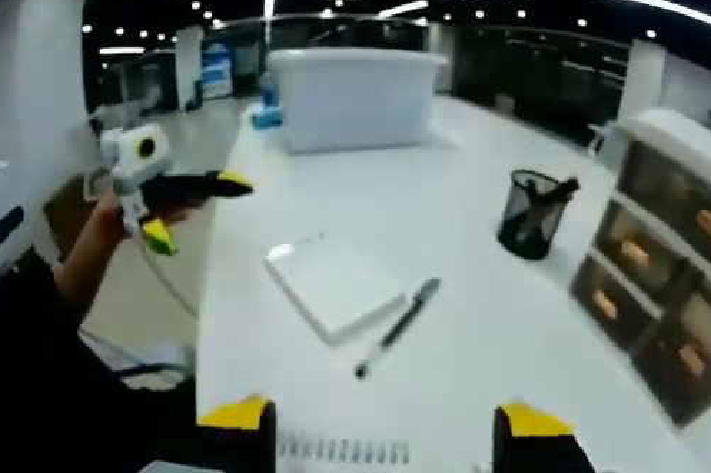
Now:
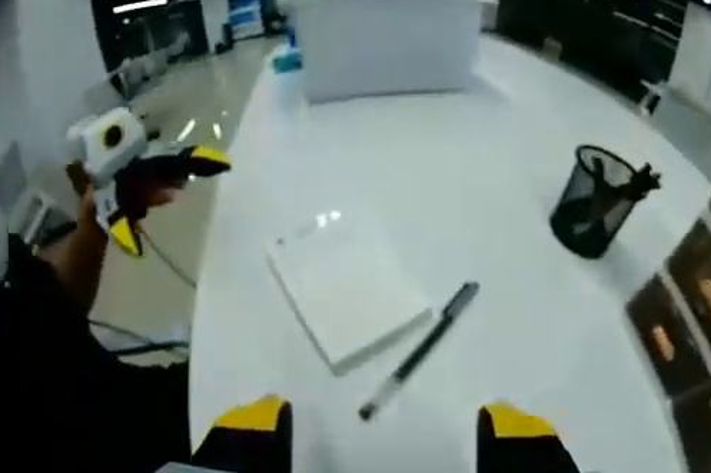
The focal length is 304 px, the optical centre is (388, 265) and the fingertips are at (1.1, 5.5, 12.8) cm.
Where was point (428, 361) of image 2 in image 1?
[407, 332]
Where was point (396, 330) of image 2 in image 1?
[378, 309]
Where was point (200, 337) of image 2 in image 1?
[208, 325]
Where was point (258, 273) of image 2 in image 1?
[257, 275]
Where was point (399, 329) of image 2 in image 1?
[381, 308]
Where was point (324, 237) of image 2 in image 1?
[313, 248]
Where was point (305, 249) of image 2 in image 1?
[299, 256]
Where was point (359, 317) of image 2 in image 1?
[347, 299]
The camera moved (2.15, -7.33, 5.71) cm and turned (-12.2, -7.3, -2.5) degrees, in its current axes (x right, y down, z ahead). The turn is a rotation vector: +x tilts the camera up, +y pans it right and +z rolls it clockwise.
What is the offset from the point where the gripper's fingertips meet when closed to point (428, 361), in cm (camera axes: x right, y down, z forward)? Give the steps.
Match in image 1: (407, 332)
Lens distortion: small
Corrected for the turn = (407, 332) rotated by (12.2, 7.3, 2.5) degrees = (444, 268)
Parallax in y = 268 - 361 = -93 px
Pixels from centre = 268 - 265 = 3 px
Depth = (focal length * move down - pixels from centre * move ahead) / parallax = (304 * (-7.33) - 3 * 5.71) / (-93) = (-2228.32 - 17.13) / (-93) = -2245.45 / (-93) = 24.1 cm
Right of the camera: about 3.3 cm
Down from the camera: about 8.0 cm
From the fingertips = (right, down, depth) - fingertips = (3.3, 8.0, 24.1) - (1.1, 5.5, 12.8) = (2.2, 2.5, 11.3) cm
Between the fingers? no
